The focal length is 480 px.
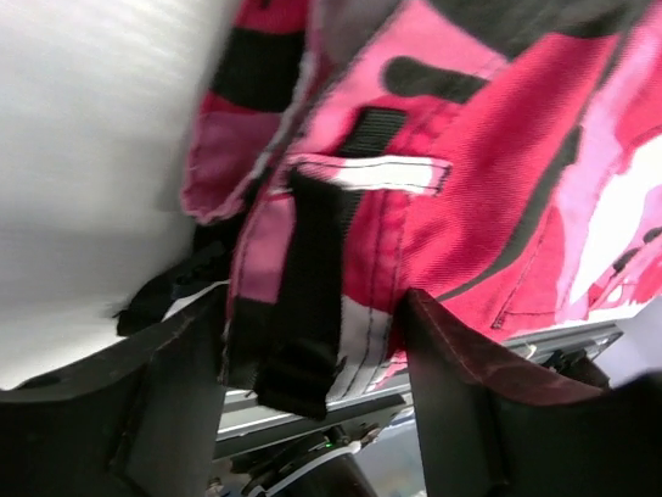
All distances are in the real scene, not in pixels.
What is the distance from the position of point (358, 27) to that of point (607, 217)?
0.522 ft

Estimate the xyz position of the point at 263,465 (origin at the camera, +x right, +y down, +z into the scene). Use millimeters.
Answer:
(-42, 136, 300)

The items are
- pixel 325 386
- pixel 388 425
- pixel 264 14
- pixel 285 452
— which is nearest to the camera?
pixel 264 14

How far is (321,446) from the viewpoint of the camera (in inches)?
12.07

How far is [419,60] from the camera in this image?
103 mm

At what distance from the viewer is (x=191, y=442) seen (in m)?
0.106

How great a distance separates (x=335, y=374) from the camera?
5.14 inches

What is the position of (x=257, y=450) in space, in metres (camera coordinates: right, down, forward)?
(-0.043, 0.118, 0.280)

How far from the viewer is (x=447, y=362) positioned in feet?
0.293

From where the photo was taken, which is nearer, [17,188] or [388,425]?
[17,188]

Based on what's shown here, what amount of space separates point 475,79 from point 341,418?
0.269 metres

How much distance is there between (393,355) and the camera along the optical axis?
0.142 m

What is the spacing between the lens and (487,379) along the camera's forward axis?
76mm

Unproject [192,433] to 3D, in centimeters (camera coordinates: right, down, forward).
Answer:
(-3.1, 4.1, 10.7)

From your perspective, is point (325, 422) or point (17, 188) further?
point (325, 422)

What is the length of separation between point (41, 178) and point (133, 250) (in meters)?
0.033

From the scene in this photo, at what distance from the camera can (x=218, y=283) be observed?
5.60 inches

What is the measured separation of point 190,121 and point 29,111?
0.106 ft

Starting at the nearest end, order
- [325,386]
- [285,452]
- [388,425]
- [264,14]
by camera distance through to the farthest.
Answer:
[264,14], [325,386], [285,452], [388,425]

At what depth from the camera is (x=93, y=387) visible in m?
0.071

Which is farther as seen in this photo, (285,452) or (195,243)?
(285,452)

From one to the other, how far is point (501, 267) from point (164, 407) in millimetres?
112

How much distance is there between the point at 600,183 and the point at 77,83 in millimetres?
177
